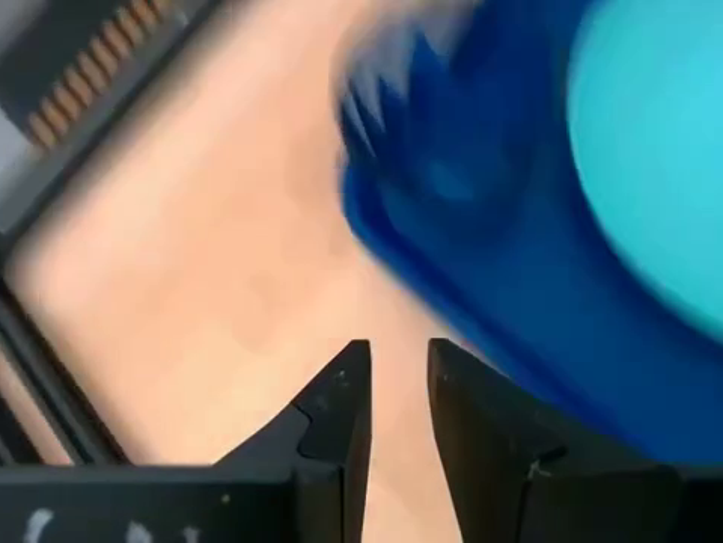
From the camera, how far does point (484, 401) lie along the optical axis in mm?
72

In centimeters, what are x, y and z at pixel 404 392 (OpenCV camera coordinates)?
(2.5, 7.2, 28.8)

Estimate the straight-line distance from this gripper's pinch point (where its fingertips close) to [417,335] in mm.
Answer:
185

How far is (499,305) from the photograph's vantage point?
0.283m

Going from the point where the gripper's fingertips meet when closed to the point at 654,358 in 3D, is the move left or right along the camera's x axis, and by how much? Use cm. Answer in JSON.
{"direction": "right", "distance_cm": 14.4}

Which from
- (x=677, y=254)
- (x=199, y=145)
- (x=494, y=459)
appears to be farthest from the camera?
(x=199, y=145)

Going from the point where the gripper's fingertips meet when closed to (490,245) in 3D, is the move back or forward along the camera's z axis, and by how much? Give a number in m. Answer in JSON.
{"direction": "forward", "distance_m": 0.182}

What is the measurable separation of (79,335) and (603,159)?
37.6 centimetres

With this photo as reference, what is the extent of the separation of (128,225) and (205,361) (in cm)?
12.6

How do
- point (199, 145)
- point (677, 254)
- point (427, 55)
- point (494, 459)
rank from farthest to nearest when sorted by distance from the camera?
point (199, 145)
point (427, 55)
point (677, 254)
point (494, 459)

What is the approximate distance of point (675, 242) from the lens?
0.256 meters

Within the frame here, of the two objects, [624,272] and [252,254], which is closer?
[624,272]

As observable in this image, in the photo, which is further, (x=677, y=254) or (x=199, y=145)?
(x=199, y=145)

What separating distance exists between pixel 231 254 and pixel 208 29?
0.587ft

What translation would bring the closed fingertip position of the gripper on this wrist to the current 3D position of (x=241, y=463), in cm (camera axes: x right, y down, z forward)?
(-2.3, 0.2, -5.4)

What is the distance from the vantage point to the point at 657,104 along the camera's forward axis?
0.275 m

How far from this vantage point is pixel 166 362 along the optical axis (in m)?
0.336

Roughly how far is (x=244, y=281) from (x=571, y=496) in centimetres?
30.2

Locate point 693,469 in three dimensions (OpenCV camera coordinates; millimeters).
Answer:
(24, 14, 35)

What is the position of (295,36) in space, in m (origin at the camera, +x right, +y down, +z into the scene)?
(-0.049, -0.173, 0.360)

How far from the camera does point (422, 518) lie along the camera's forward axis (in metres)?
0.271

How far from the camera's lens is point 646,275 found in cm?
25.1

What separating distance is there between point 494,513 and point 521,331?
22.1 centimetres

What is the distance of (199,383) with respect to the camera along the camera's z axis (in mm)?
326

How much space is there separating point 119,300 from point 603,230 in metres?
0.327

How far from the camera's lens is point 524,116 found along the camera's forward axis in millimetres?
299

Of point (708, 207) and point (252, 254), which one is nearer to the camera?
point (708, 207)
